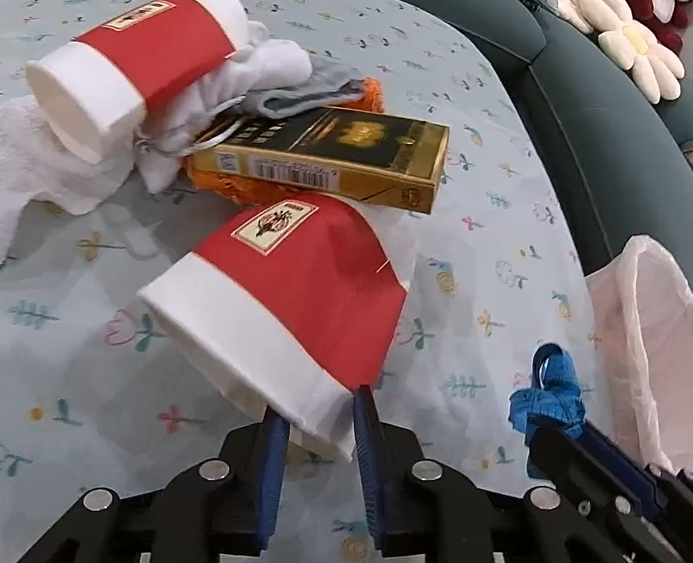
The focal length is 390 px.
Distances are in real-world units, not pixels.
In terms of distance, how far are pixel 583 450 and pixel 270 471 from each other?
0.109 metres

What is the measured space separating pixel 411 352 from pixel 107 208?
15.1 cm

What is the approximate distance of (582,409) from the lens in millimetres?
125

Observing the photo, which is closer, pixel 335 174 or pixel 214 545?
pixel 214 545

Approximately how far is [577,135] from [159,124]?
79.3 cm

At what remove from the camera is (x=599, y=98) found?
655mm

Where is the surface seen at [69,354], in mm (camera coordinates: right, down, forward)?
(-104, 27, 118)

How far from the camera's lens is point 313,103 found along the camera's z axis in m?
0.158

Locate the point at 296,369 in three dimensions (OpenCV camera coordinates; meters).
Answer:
(-0.014, 0.025, 0.107)

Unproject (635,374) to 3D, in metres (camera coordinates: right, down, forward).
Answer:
(0.187, 0.057, 0.194)

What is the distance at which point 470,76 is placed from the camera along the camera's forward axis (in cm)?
31.3

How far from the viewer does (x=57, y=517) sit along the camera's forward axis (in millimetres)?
91

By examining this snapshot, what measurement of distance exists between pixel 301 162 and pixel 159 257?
0.232ft

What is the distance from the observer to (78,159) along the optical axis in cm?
13.2

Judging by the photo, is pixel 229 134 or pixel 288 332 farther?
pixel 229 134

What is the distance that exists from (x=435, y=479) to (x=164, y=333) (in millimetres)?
111

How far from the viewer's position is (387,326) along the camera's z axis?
13.6 centimetres

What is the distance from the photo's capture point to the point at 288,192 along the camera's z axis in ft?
0.467

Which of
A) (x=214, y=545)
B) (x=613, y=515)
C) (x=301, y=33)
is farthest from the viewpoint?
(x=301, y=33)

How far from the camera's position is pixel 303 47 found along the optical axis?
24.2cm

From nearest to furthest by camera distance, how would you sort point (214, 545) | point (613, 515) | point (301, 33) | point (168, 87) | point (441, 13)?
point (214, 545), point (613, 515), point (168, 87), point (301, 33), point (441, 13)

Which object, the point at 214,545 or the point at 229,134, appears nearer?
the point at 214,545

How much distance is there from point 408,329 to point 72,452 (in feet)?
0.496
